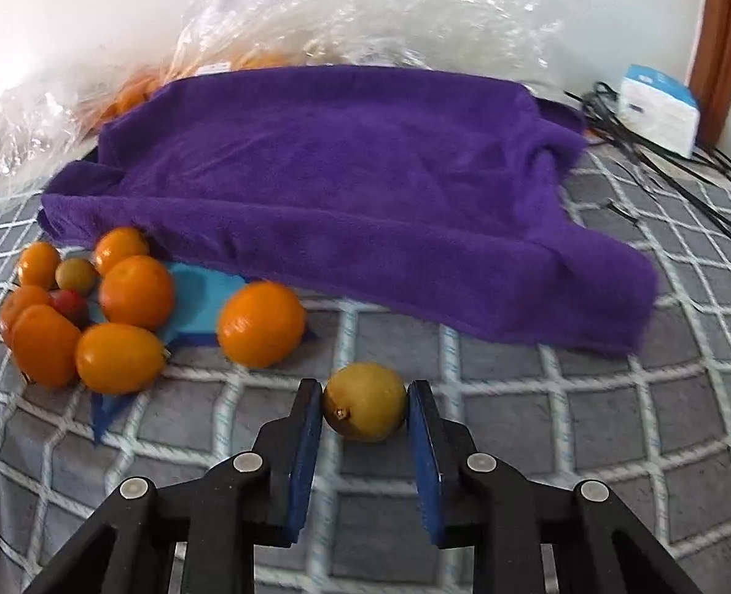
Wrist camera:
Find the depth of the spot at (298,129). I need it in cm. about 26.9 cm
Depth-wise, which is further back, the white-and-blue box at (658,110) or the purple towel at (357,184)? the white-and-blue box
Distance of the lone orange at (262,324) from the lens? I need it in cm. about 13.7 cm
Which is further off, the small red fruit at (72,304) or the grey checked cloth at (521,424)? the small red fruit
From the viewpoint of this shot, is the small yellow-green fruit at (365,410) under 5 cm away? no
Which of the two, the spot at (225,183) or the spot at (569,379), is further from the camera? the spot at (225,183)
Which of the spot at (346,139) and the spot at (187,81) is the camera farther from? the spot at (187,81)
